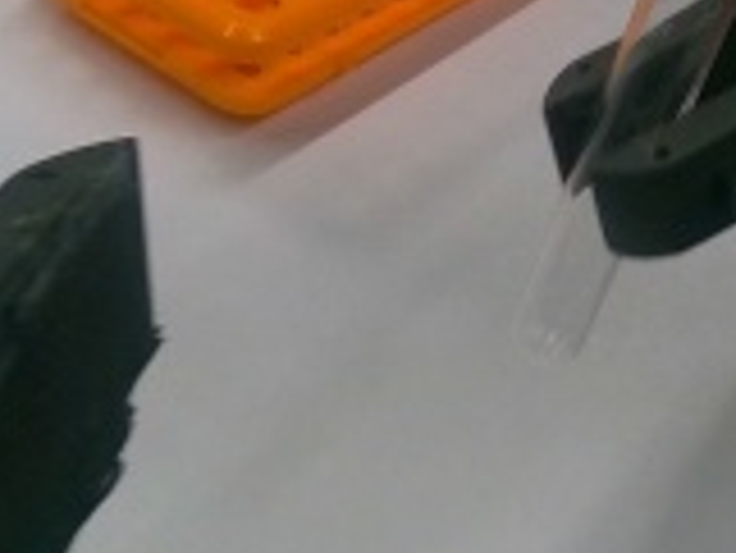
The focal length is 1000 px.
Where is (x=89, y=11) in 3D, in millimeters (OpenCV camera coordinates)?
(-104, -99, 368)

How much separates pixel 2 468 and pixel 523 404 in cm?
23.7

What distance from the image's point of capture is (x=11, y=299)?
0.237 ft

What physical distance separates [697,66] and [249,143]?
224 mm

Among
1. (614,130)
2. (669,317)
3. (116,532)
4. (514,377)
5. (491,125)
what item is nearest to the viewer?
(614,130)

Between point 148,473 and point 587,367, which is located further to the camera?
point 587,367

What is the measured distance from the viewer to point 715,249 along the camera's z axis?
358 mm

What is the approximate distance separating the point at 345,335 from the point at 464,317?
39 mm

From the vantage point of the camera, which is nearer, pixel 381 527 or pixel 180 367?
pixel 381 527

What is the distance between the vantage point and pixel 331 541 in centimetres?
25.6

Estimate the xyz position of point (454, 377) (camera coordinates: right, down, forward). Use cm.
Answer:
(2.6, 2.9, 29.8)

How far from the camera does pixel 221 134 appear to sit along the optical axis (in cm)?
35.8

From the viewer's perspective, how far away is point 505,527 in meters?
0.27

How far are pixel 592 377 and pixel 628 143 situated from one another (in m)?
0.16

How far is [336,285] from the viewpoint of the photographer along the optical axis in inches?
12.43

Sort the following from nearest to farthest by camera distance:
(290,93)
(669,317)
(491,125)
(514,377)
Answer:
(514,377) → (669,317) → (290,93) → (491,125)

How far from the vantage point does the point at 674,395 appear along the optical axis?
0.31 m

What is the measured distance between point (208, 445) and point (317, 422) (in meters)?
0.03

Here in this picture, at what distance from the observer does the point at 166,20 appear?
35.9cm

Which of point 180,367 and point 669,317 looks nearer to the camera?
point 180,367

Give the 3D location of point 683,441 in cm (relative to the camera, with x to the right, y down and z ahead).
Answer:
(9.4, 4.8, 29.5)

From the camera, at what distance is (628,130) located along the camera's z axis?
158 millimetres

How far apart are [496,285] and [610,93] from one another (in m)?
0.17
